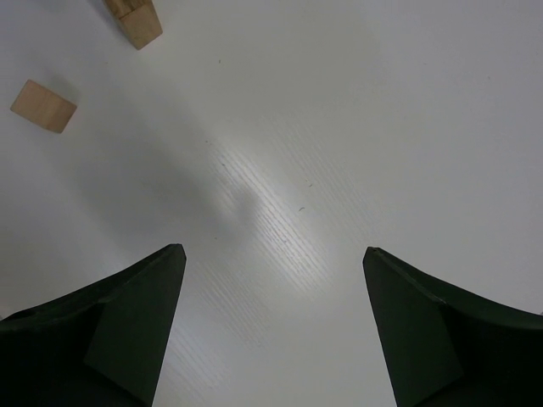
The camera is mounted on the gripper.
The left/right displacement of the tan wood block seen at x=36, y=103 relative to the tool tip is 0.193 m left.
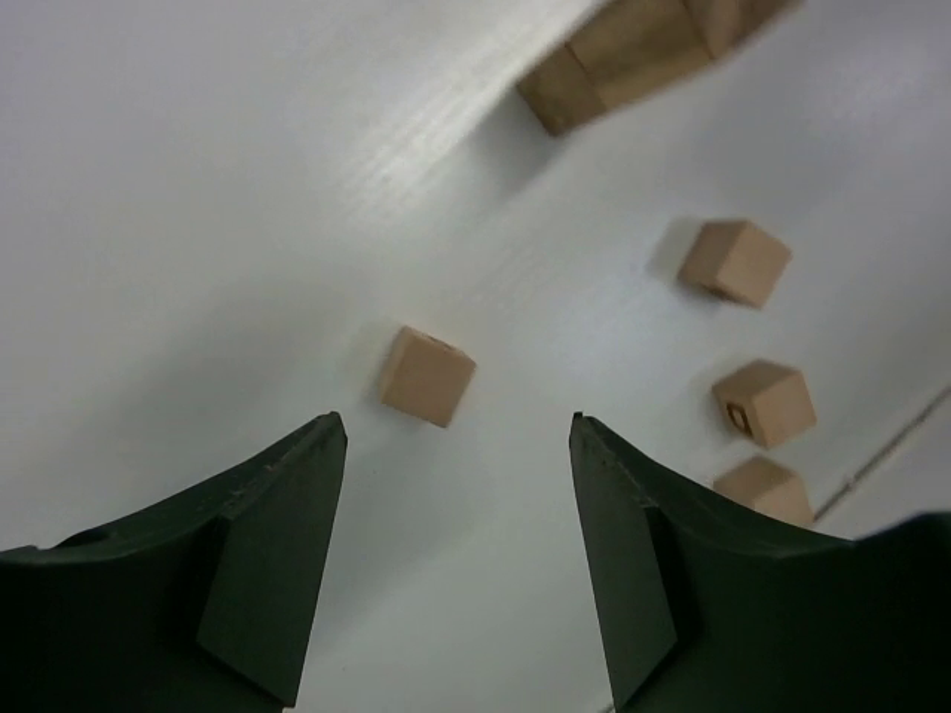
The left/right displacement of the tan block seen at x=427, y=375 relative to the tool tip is 0.014 m left.
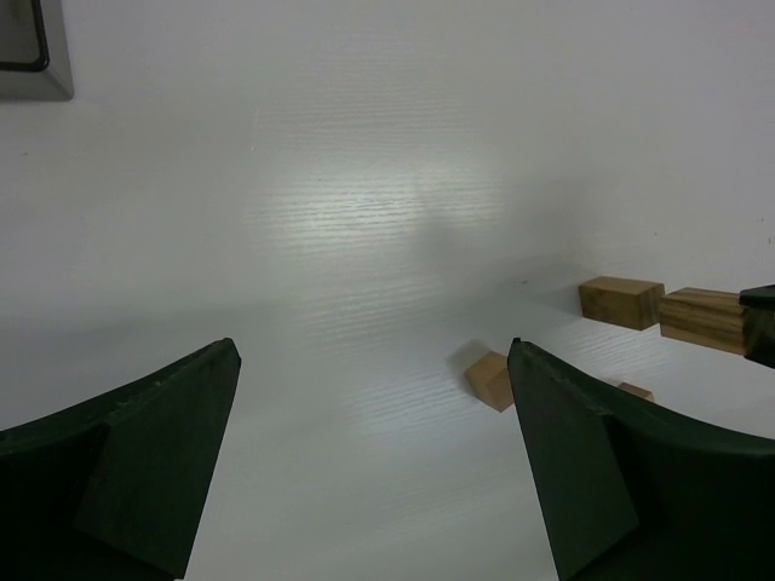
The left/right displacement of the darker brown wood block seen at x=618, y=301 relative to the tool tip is 0.184 m right.
